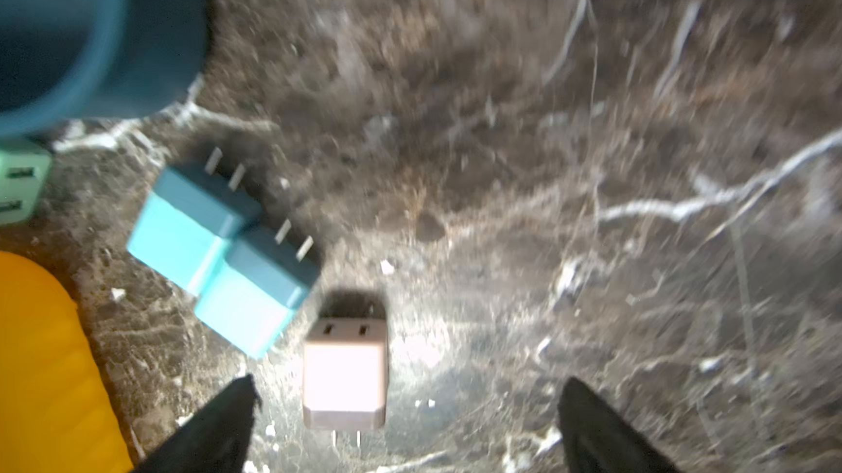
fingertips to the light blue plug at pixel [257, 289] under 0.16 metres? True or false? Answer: True
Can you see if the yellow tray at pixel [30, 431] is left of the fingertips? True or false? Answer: True
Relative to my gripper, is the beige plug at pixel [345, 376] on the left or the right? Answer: left
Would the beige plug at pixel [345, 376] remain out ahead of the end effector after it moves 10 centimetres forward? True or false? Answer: False
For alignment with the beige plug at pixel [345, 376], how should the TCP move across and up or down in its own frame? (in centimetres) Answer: left by 3.0; down by 5.4
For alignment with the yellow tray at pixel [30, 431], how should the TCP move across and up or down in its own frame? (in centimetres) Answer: left by 16.7; down by 6.1
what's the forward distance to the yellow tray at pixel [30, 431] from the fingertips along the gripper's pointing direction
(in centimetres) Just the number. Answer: 2.4
